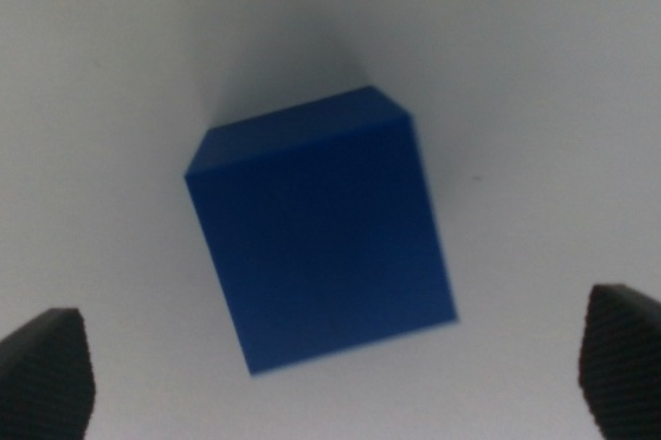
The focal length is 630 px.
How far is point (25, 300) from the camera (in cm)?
19.2
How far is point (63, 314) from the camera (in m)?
0.112
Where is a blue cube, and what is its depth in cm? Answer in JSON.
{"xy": [322, 242], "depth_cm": 13.9}
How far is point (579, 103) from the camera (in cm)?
18.4
